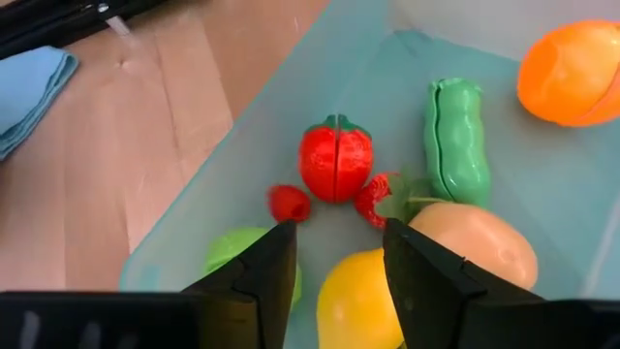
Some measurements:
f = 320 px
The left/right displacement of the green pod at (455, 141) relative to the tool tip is 65 mm to the right.
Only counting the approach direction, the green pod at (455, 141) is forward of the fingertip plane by 66 mm.
